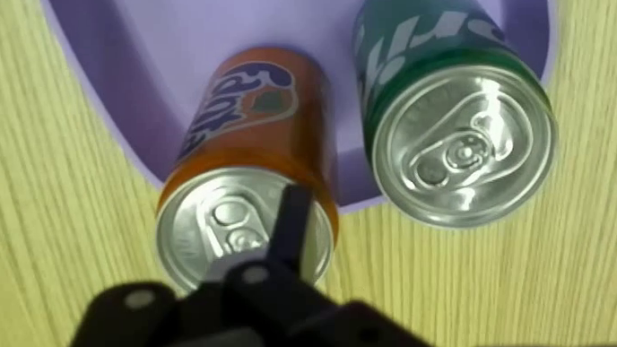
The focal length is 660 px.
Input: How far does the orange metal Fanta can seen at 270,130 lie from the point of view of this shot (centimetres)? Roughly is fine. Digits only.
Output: 21
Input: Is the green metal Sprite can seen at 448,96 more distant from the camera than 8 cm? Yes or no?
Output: Yes
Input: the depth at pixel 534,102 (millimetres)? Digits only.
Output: 179
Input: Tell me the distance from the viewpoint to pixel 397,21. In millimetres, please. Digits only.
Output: 218
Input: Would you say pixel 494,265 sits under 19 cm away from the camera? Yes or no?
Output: No
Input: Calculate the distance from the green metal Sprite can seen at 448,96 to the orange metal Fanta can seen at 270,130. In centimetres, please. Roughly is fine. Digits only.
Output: 6
